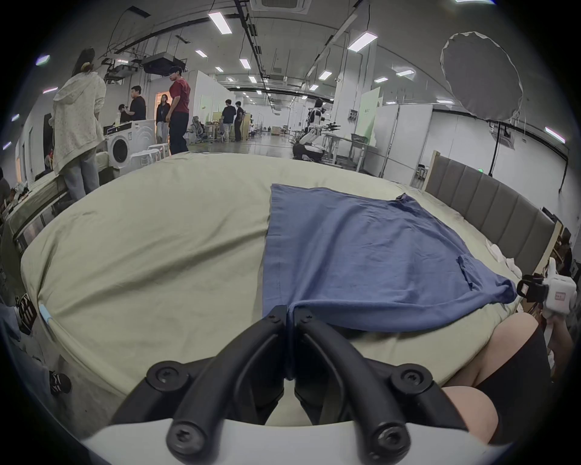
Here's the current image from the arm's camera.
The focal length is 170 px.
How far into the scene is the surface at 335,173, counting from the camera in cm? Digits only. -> 86.0
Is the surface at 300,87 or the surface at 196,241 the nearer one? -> surface at 196,241
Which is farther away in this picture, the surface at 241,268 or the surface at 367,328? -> surface at 241,268
